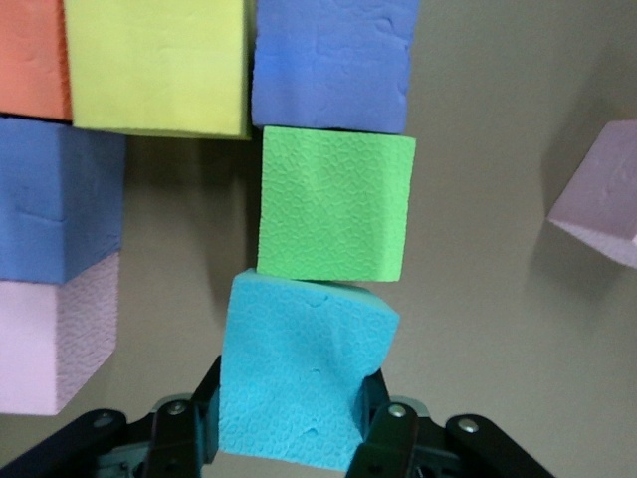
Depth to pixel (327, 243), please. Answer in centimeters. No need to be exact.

15 cm

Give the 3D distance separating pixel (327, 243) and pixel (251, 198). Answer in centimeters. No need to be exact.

8 cm

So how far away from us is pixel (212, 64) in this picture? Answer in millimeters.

136 mm

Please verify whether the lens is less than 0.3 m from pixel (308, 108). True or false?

true

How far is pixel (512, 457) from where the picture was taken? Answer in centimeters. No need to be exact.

9 cm

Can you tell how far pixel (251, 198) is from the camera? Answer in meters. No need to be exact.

0.21 m

